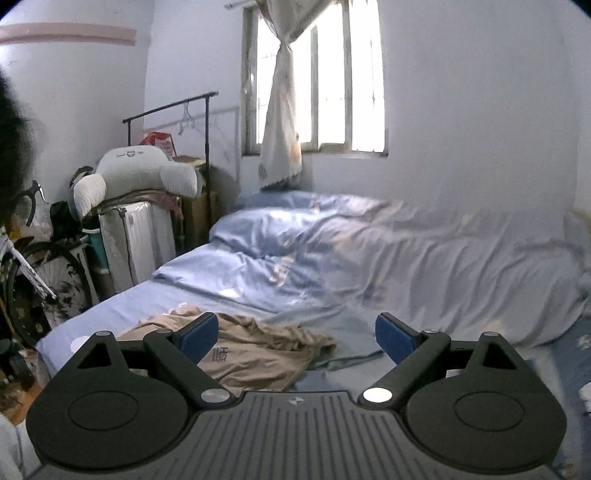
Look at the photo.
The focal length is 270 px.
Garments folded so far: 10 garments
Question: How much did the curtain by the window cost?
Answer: Can't tell from the photo.

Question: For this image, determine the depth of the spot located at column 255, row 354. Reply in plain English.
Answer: Around 64.0 cm.

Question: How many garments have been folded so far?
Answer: 10 garments.

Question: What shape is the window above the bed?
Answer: The window is rectangular.

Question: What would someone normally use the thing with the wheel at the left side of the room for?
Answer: Riding around.

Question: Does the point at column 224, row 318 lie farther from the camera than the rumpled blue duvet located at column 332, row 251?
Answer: no

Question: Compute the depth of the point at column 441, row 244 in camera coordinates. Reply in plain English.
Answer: The depth is 99.2 cm.

